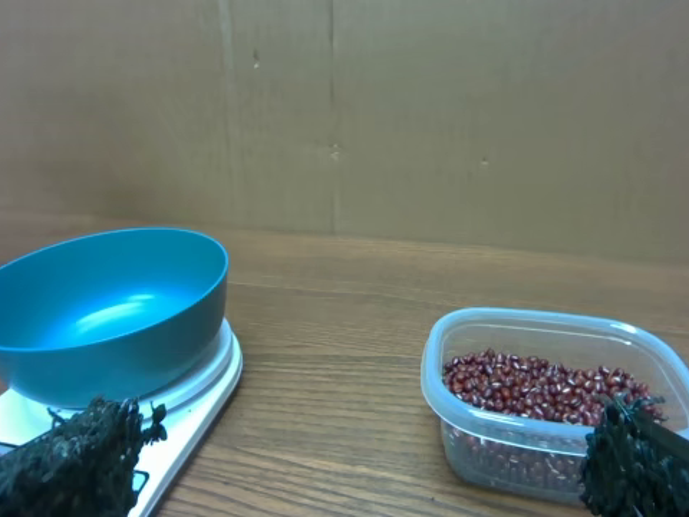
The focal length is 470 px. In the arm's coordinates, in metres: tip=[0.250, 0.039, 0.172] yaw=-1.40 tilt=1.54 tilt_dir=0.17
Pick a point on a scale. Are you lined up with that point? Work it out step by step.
Scale: at (12, 421)
Going straight down, the gripper lands: below the picture
Offset right in the picture ≈ -0.238 m
Offset up in the picture ≈ 0.155 m
Picture right, in the arm's axes = (cos(yaw), sin(yaw)) = (cos(-1.40), sin(-1.40)) = (0.170, -0.985)
Picture up, in the arm's axes = (-sin(yaw), cos(yaw)) = (0.985, 0.170)
Move = offset right * picture right + offset up * picture up = -0.238 * (0.170, -0.985) + 0.155 * (0.985, 0.170) = (0.112, 0.261) m
New position = tip + move = (0.250, 0.039) + (0.112, 0.261) = (0.362, 0.300) m
Distance to move = sqrt(0.112^2 + 0.261^2) = 0.284 m
Lined up (within 0.02 m)? 0.284 >= 0.02, so no
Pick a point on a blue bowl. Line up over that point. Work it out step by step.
Blue bowl: at (89, 322)
Going straight down, the gripper lands: below the picture
Offset right in the picture ≈ -0.229 m
Offset up in the picture ≈ 0.241 m
Picture right, in the arm's axes = (cos(yaw), sin(yaw)) = (cos(-1.40), sin(-1.40)) = (0.170, -0.985)
Picture up, in the arm's axes = (-sin(yaw), cos(yaw)) = (0.985, 0.170)
Move = offset right * picture right + offset up * picture up = -0.229 * (0.170, -0.985) + 0.241 * (0.985, 0.170) = (0.198, 0.267) m
New position = tip + move = (0.250, 0.039) + (0.198, 0.267) = (0.448, 0.306) m
Distance to move = sqrt(0.198^2 + 0.267^2) = 0.332 m
Lined up already (within 0.02 m)? 0.332 >= 0.02, so no
